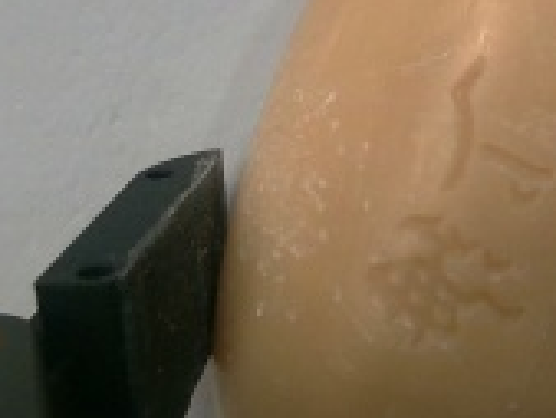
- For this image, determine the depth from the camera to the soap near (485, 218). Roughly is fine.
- 0.07m.
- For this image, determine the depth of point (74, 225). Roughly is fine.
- 0.12m.
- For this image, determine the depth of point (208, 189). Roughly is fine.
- 0.09m.
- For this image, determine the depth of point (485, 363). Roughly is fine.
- 0.07m.
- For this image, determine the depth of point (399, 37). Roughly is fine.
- 0.08m.
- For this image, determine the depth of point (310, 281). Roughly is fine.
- 0.08m.
